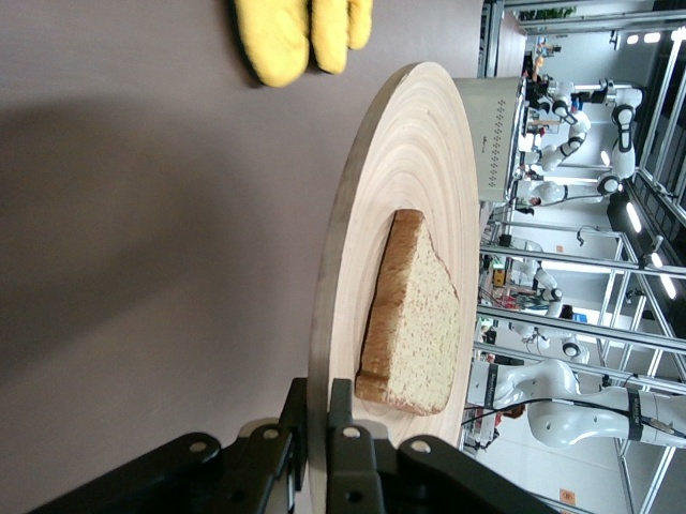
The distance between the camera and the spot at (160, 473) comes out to 0.100 m.
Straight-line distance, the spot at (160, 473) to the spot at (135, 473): 0.006 m.
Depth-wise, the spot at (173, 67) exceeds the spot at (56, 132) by 0.057 m.
